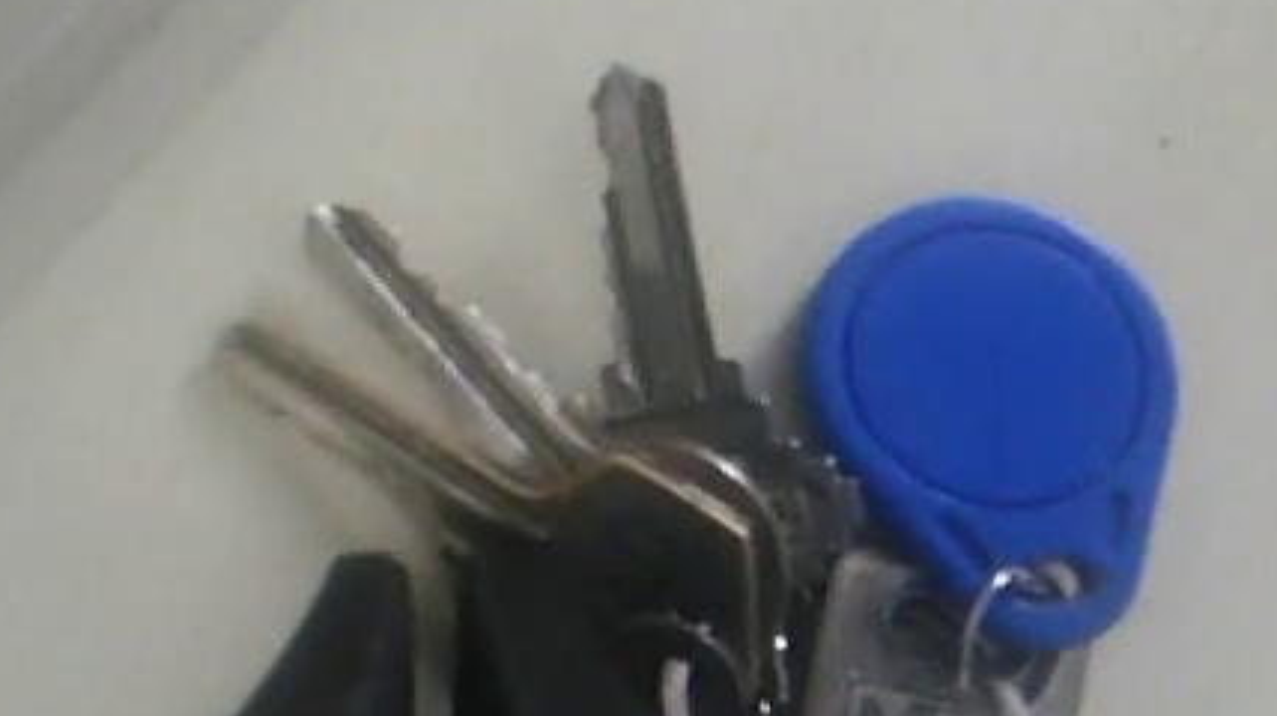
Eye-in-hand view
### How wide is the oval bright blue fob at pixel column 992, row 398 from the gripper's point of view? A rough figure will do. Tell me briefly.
3cm

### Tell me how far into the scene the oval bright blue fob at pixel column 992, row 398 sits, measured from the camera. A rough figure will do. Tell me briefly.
Approximately 12cm.

